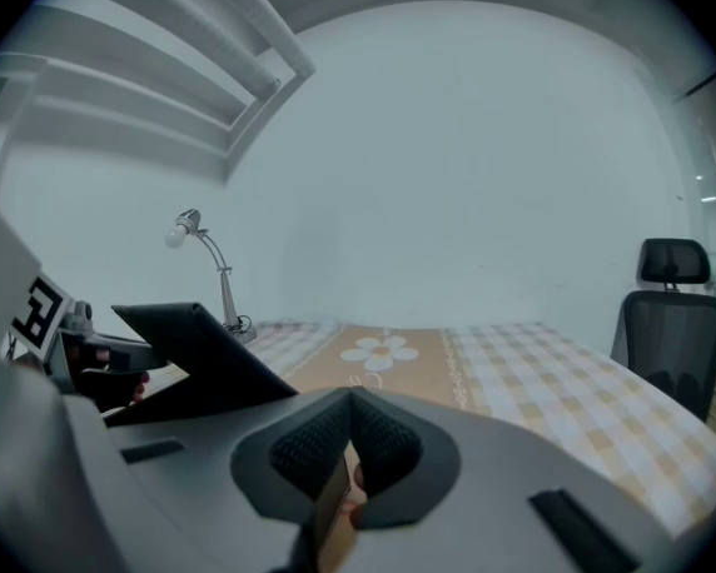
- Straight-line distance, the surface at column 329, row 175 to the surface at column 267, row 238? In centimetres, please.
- Looks like 34.5 cm.
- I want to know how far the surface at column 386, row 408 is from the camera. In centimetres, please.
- It's about 7.7 cm away.
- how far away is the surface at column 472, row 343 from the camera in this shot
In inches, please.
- Roughly 16.1 in.
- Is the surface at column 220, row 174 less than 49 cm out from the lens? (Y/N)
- N
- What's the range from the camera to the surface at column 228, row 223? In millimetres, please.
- The surface at column 228, row 223 sits about 763 mm away.
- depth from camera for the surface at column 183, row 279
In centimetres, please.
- Depth: 57.7 cm.
